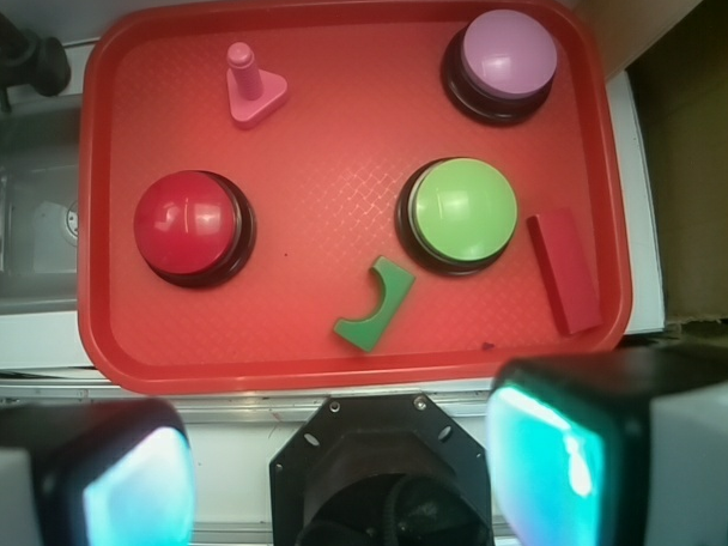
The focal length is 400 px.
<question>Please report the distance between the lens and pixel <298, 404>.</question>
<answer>28.3 cm.</answer>
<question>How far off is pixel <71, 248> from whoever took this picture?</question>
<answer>28.3 cm.</answer>
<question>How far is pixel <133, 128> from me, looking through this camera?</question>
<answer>29.3 cm.</answer>
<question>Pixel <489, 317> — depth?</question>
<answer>30.1 cm.</answer>
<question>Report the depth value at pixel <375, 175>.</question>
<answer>30.4 cm.</answer>
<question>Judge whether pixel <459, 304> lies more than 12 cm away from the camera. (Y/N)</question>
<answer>Y.</answer>
